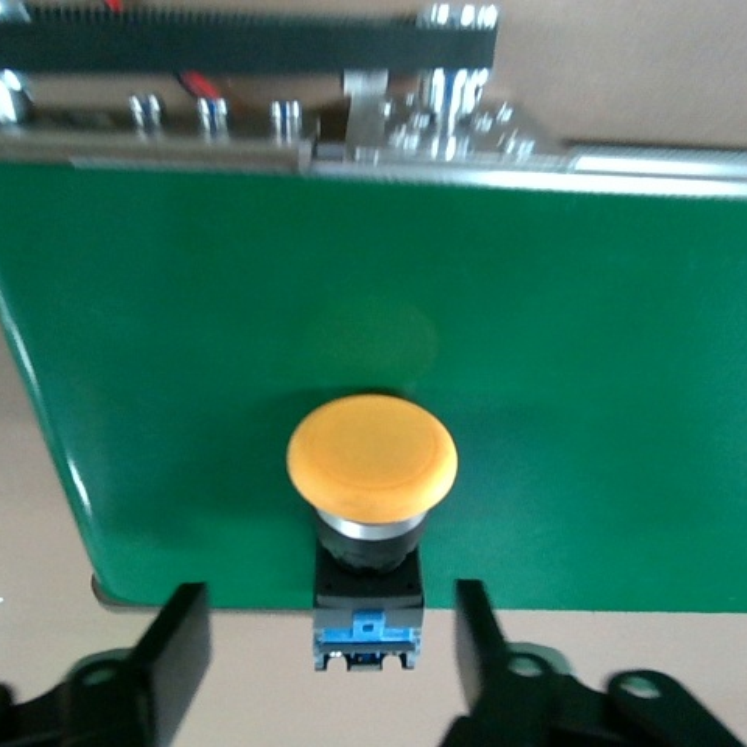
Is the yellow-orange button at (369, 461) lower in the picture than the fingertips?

No.

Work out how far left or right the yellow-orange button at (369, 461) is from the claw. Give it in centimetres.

It's 1.0 cm to the right.

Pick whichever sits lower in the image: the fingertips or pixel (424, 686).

Pixel (424, 686) is lower in the image.

